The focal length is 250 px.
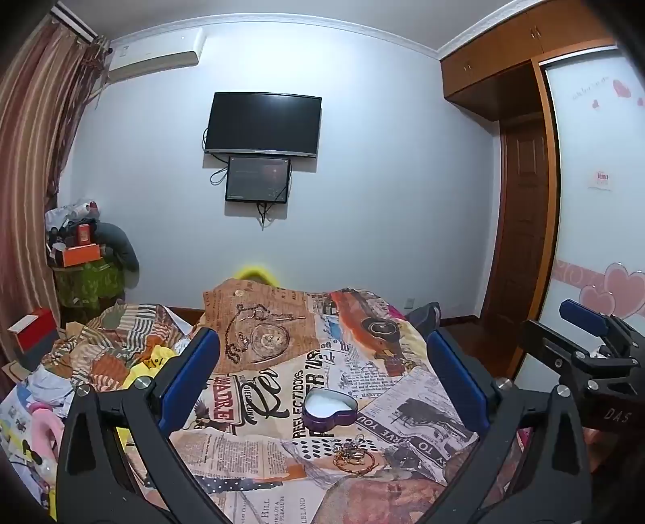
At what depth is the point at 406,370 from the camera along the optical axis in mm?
550

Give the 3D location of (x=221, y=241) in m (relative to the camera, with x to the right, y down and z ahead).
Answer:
(-0.669, -0.118, 1.535)

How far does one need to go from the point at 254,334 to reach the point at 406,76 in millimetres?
2072

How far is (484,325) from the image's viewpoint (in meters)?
1.953

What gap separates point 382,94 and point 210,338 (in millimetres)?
1963

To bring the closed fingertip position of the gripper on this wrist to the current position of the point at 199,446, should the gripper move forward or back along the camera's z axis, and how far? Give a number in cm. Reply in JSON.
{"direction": "forward", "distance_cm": 13.2}

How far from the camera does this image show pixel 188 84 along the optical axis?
1.232 m

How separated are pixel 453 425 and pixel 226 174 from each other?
1649mm

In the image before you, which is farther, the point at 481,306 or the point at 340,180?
the point at 481,306

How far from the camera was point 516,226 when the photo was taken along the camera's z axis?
5.366ft

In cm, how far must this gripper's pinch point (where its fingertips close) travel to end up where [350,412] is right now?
33.6

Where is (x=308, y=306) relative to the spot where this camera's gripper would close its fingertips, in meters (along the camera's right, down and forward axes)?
(-0.060, 0.160, 0.879)

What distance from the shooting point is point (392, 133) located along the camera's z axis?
159.8 cm

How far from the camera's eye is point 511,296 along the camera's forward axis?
1.659 metres

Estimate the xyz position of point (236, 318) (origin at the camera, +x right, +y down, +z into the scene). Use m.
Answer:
(-0.284, 0.192, 0.764)

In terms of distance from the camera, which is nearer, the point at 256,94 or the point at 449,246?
the point at 256,94

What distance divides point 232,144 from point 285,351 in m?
1.268

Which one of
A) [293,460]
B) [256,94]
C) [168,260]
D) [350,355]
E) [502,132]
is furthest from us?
[502,132]

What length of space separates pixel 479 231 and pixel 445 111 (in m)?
1.114

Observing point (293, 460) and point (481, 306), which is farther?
point (481, 306)

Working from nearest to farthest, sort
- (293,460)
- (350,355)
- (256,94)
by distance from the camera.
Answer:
(293,460) → (350,355) → (256,94)

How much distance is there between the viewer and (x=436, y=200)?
1780 millimetres

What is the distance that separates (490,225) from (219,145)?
2340mm

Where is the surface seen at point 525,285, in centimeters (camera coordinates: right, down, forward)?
(163.6, 20.7, 150.2)

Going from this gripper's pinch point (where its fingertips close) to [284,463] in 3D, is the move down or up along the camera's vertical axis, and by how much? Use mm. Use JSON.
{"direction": "down", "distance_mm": 253}

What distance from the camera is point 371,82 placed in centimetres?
148.0

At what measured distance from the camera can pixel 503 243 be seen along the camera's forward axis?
5.864ft
